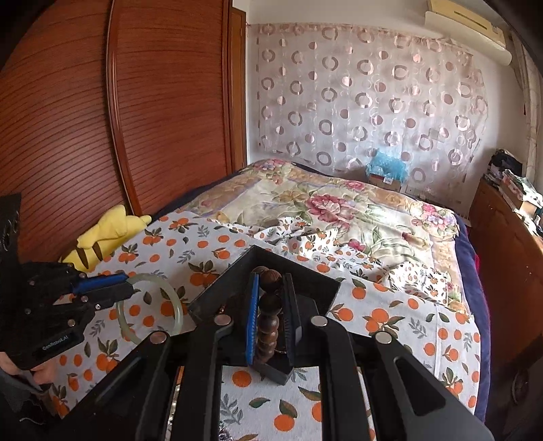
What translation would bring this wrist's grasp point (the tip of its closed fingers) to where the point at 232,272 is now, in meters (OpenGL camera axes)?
(-0.048, -0.019, -0.129)

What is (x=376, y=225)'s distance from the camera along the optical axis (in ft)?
2.971

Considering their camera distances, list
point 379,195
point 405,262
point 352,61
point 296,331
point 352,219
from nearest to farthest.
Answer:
1. point 296,331
2. point 405,262
3. point 352,219
4. point 379,195
5. point 352,61

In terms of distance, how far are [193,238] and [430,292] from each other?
0.769m

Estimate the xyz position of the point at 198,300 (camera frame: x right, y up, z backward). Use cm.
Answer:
(-8.0, -7.9, -21.3)

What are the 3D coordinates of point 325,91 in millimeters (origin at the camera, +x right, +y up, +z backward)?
(503, 1246, -1551)

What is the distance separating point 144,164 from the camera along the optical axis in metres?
0.784

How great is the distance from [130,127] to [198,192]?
1.618 feet

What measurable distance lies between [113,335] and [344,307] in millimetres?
337

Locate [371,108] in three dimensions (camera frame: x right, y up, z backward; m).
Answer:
(0.888, 1.059, -1.447)

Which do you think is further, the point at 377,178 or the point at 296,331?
the point at 377,178

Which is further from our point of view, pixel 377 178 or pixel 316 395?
pixel 377 178

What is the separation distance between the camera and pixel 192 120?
3.073ft

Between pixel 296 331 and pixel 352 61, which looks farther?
pixel 352 61

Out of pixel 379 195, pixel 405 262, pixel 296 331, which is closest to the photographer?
pixel 296 331

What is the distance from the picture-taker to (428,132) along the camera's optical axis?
126.8cm

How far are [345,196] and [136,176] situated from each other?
3.548ft

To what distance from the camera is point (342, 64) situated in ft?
4.351

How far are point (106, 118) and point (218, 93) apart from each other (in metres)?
0.666

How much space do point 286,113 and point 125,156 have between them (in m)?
1.639

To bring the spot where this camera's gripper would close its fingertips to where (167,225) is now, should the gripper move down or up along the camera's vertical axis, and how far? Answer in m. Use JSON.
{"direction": "up", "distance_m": 0.044}

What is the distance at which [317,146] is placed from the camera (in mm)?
1893

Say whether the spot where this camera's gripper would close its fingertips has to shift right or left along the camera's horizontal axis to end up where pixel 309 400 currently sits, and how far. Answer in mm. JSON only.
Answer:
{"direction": "right", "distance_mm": 41}

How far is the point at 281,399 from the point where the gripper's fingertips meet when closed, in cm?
15.1

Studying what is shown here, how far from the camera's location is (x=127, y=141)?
660mm

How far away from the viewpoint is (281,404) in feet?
0.536

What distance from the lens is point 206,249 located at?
1.184 feet
